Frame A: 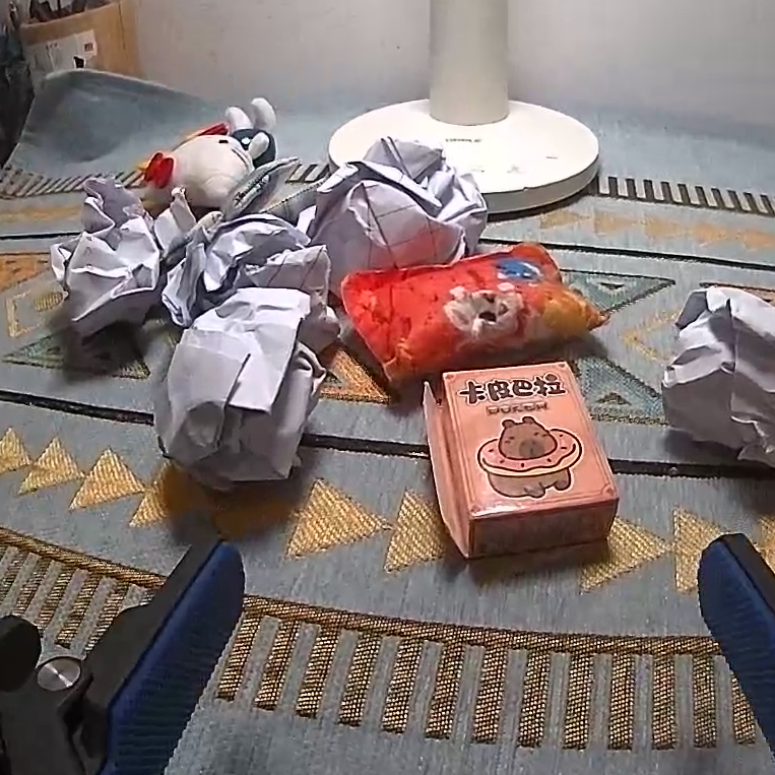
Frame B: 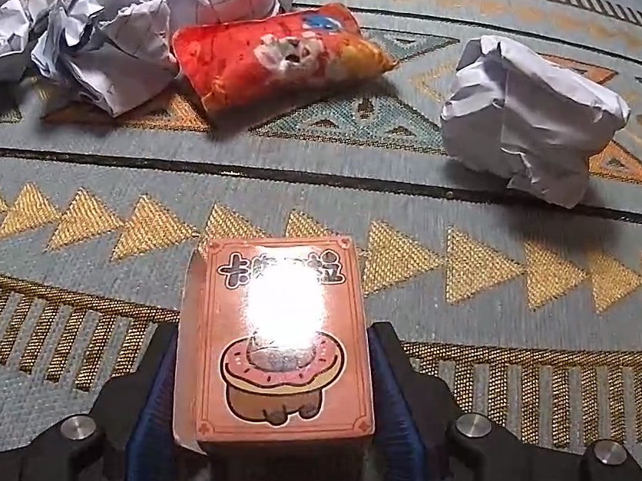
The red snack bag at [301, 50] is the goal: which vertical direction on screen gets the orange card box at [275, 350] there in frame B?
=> Up.
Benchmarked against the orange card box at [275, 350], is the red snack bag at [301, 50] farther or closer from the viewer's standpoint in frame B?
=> Farther.
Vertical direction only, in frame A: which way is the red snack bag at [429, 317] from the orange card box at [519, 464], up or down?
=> Up.
